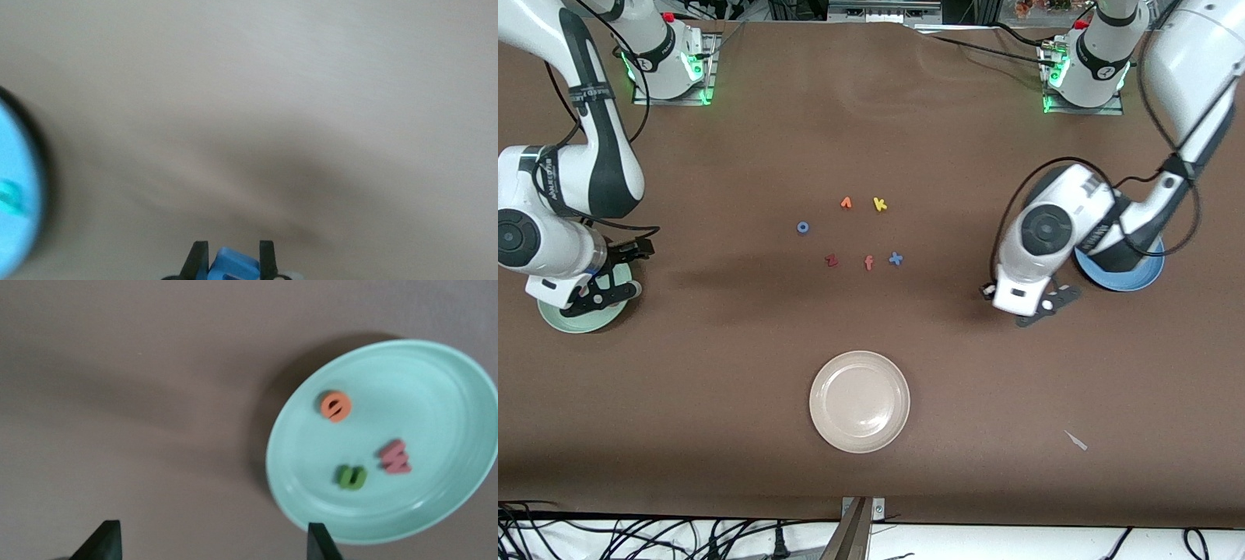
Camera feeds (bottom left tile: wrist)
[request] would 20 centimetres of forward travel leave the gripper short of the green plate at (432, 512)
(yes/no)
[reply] No
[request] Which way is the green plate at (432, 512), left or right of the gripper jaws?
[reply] Right
